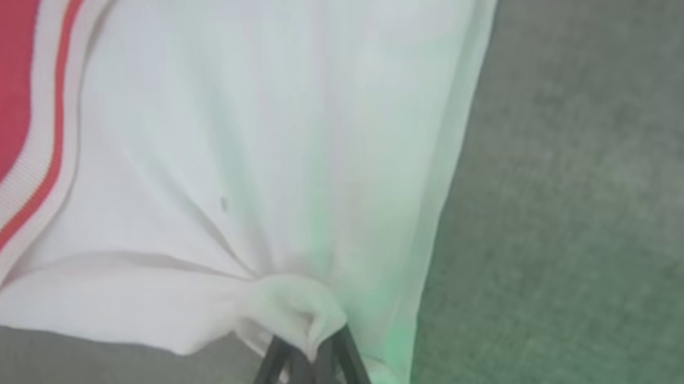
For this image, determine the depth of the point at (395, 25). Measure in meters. About 0.088 m from the camera.
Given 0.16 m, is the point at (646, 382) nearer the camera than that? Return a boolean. True
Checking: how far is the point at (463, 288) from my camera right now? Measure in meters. 0.090 m from the camera.
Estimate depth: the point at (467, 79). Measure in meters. 0.088 m or so.
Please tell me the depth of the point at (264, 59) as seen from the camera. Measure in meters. Somewhere near 0.095 m.
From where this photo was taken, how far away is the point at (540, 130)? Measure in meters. Looks like 0.088 m.
